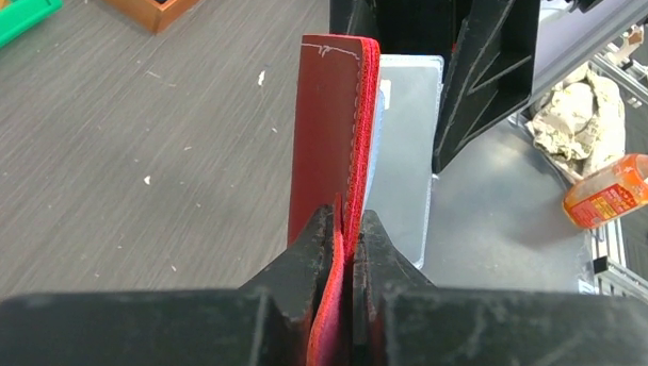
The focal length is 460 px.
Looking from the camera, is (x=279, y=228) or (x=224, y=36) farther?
(x=224, y=36)

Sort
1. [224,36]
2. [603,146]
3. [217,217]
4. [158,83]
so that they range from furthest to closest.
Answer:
[603,146] > [224,36] > [158,83] > [217,217]

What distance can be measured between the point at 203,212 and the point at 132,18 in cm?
29.1

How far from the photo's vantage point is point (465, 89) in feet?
0.619

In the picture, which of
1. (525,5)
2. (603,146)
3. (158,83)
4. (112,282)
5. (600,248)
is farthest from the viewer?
(603,146)

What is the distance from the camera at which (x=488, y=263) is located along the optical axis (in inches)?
27.47

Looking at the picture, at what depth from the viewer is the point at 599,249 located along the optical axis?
837 mm

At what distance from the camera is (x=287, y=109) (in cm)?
66.9

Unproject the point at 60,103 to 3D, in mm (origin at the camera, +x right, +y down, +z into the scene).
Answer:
(-295, -89, 526)

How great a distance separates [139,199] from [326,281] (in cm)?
46.9

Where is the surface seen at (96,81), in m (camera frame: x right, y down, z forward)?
(-0.271, -0.122, 0.557)

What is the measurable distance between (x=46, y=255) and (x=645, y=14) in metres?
0.891

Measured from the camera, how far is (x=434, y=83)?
0.593ft

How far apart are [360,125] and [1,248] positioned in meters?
0.448

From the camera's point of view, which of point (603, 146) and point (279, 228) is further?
point (603, 146)

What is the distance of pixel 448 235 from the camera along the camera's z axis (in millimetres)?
688

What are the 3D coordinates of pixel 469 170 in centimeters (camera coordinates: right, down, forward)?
(25.1, -2.1, 78.0)

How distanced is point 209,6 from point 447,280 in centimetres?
53.6

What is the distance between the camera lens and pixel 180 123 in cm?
58.1

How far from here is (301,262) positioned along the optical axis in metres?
0.097

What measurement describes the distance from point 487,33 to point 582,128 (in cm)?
83.8

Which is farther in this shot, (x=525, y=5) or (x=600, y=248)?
(x=600, y=248)

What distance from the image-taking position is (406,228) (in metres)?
0.193
